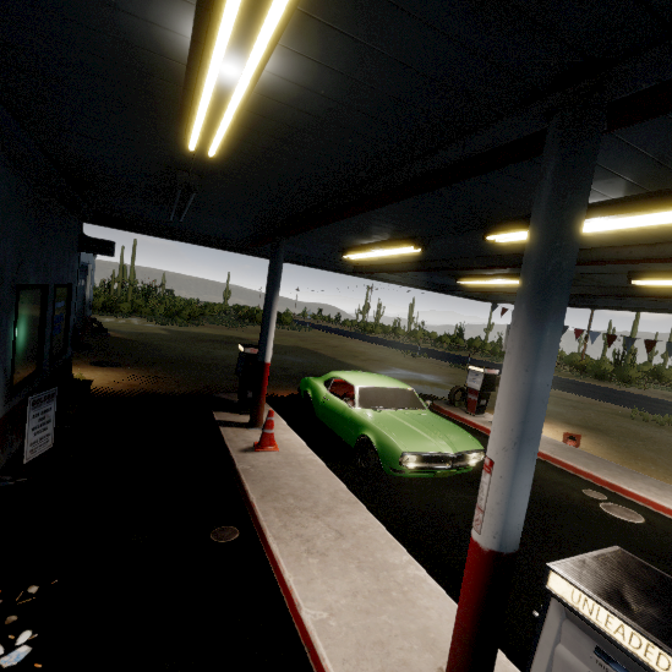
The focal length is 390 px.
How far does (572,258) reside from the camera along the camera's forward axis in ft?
6.93

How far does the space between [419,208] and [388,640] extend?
4698 millimetres

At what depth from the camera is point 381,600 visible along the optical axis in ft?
11.8

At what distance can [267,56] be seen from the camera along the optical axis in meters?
2.49

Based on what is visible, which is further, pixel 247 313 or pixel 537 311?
pixel 247 313

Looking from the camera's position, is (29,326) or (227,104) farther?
(29,326)

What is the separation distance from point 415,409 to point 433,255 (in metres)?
3.32

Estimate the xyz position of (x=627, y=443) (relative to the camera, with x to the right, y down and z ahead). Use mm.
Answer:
(8872, 3297, 11430)

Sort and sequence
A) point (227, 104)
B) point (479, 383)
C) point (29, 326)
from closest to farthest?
point (227, 104) → point (29, 326) → point (479, 383)

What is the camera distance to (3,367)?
5.24m

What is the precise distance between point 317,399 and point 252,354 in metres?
1.77

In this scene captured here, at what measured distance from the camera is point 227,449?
6.85 metres

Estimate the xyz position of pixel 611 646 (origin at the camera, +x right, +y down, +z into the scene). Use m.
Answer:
(1.23, 1.39, 1.65)

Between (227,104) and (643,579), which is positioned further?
(227,104)

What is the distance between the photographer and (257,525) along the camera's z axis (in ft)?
15.6

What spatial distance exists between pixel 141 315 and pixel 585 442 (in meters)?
40.8

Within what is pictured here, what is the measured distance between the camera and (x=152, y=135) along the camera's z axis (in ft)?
13.5

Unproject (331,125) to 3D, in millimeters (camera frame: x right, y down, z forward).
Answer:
(-34, -1696, 3244)

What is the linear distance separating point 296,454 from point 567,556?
14.3 feet

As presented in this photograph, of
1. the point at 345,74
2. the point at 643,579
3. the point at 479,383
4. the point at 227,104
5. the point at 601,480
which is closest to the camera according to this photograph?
the point at 643,579

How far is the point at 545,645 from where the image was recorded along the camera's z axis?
1884 millimetres

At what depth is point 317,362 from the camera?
811 inches

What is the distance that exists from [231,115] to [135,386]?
378 inches
